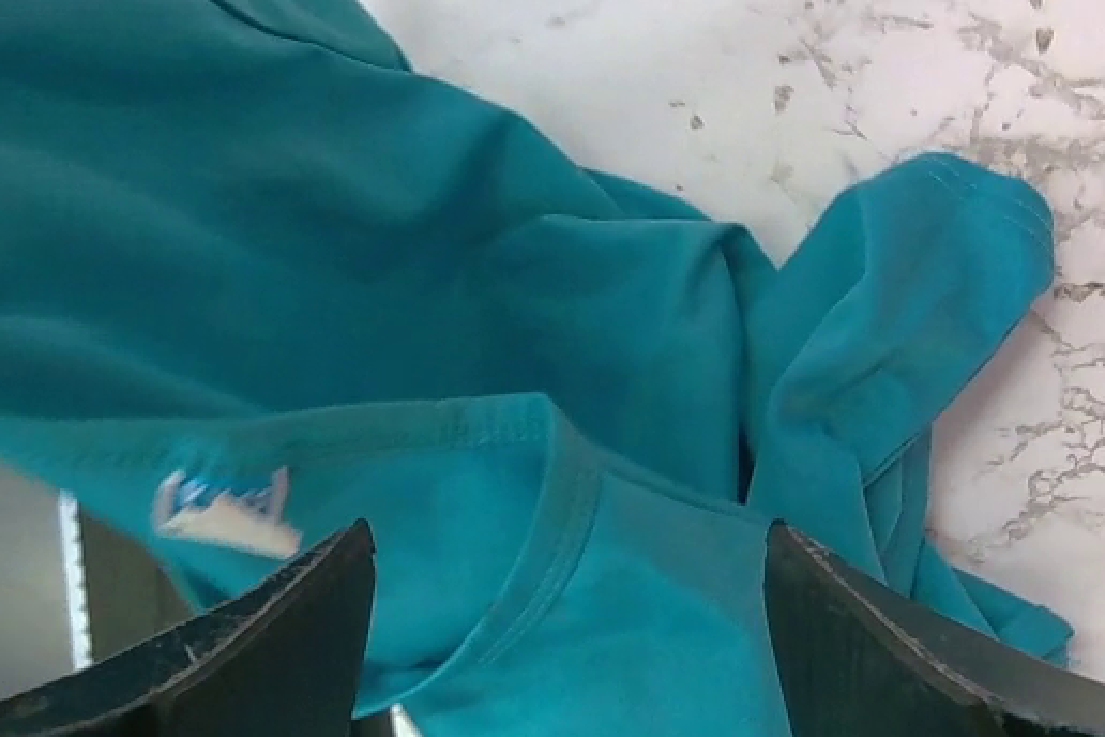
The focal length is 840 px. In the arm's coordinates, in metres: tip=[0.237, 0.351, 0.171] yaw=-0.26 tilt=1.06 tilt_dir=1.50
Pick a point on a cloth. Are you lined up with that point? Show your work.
Cloth: at (551, 438)
Where the gripper would land if lowered vertically: (639, 552)
Offset right in the image ~ -0.015 m
Offset up in the image ~ 0.026 m
Image right, in the arm's axes = (cos(yaw), sin(yaw)) = (cos(-0.26), sin(-0.26)) = (0.966, -0.257)
Image up, in the arm's axes = (-sin(yaw), cos(yaw)) = (0.257, 0.966)
Move = offset right * image right + offset up * image up = -0.015 * (0.966, -0.257) + 0.026 * (0.257, 0.966) = (-0.008, 0.029) m
Goal = tip + move = (0.237, 0.351) + (-0.008, 0.029) = (0.229, 0.380) m
Length of the move = sqrt((-0.008)**2 + 0.029**2) = 0.030 m
Lined up (within 0.02 m)? 0.030 >= 0.02, so no
